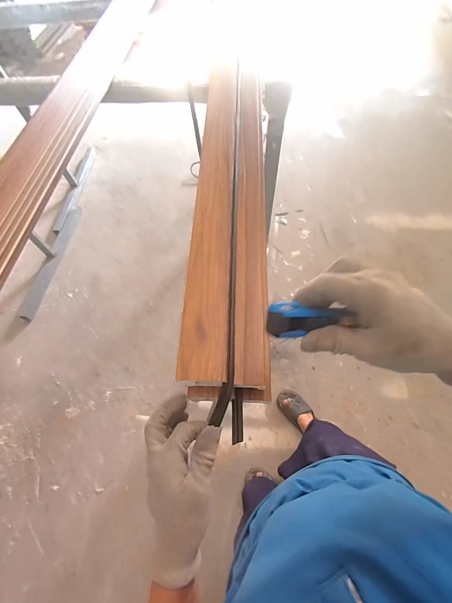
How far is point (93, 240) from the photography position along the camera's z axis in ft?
5.675

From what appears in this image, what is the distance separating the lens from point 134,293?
158.1 centimetres

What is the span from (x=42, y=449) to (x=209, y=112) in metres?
1.438

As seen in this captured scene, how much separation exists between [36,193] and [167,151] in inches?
65.66

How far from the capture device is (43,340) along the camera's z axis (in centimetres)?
149.0

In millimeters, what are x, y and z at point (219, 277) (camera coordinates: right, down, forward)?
(-8, -31, 380)

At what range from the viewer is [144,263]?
5.636 feet

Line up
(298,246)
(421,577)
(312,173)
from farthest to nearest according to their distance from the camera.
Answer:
(312,173), (298,246), (421,577)

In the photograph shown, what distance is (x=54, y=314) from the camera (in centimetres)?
154.2

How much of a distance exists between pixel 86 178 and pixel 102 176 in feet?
0.334

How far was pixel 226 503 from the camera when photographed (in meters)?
1.123

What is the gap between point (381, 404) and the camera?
1.261m

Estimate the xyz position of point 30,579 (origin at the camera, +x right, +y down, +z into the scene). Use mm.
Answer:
(-693, 986, 1038)

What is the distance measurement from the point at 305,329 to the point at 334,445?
17.65 inches

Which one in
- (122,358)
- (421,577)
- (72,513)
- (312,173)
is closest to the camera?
(421,577)

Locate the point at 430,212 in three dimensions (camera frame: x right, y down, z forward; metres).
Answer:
(1.211, -0.523, 1.729)

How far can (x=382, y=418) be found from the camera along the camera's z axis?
123.3cm

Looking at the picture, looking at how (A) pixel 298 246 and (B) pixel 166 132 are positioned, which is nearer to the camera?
(A) pixel 298 246

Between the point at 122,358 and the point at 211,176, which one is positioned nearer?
the point at 211,176

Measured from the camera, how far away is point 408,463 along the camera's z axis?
114.3 centimetres

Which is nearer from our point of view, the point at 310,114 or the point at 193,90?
the point at 193,90

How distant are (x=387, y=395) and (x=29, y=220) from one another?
1410 millimetres

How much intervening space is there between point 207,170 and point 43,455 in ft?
4.550
